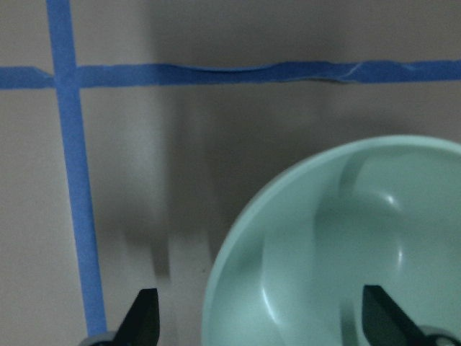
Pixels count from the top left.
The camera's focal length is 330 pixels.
So if I just push forward from here, do I pass within 0.05 m of the green bowl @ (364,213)?
=> no
How far must the jaws travel forward to reach the level of the green bowl (metres)? Round it.
=> 0.01 m
